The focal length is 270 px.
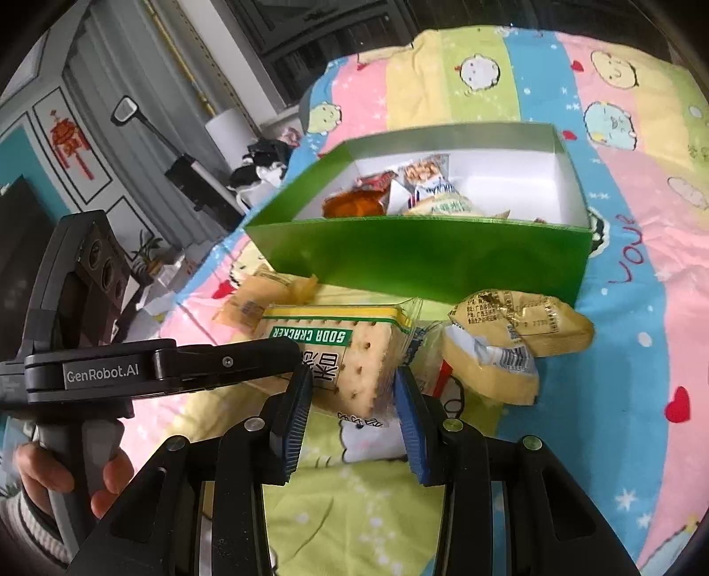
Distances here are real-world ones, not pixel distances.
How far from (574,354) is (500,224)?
0.092m

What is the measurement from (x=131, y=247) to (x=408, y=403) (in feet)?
7.997

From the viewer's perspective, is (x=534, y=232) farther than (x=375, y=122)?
No

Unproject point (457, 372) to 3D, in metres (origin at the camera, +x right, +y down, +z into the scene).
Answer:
(0.054, 0.036, 0.131)

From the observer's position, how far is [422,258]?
159 millimetres

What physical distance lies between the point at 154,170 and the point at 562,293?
2.062 m

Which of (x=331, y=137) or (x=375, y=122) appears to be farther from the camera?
(x=331, y=137)

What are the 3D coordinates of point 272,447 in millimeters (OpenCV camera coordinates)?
(-24, 43, 72)

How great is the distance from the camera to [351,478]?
129 mm

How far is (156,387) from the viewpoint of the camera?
0.073 metres

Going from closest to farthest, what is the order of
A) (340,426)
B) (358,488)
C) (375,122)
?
(358,488) → (340,426) → (375,122)

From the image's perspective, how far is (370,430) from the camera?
14.8cm

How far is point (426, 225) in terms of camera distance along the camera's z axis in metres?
0.137

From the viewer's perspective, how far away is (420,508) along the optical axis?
0.347 ft

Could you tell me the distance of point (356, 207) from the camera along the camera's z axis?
0.218 m

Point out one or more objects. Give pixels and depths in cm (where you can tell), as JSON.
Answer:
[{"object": "yellow crumpled packet", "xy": [514, 337], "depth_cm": 10.9}, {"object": "red ornament", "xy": [67, 138]}, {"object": "green box", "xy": [421, 257], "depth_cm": 15.9}]

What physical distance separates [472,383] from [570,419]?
0.065 m

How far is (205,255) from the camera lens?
62.19 inches
